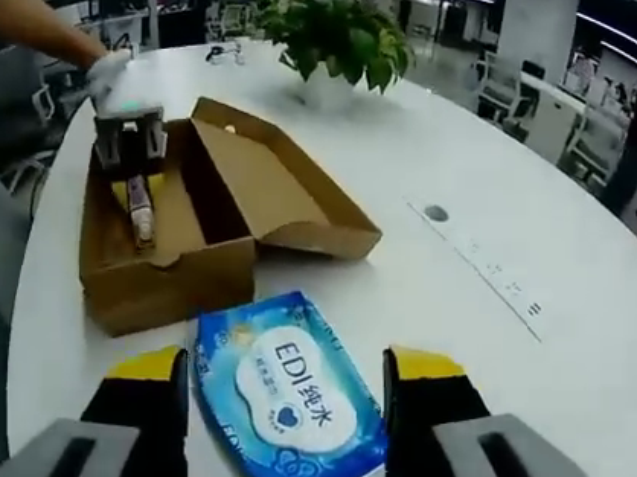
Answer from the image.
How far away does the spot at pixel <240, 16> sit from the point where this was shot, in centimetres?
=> Approx. 466.4 centimetres.
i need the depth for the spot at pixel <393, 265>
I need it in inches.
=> Approx. 15.3 inches.
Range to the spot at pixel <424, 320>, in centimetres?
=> Approx. 33.1 centimetres.
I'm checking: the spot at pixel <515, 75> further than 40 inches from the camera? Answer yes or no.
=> Yes.
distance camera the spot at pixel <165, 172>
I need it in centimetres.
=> Approx. 47.2 centimetres.
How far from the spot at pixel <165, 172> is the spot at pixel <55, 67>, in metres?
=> Approx. 2.379 metres.
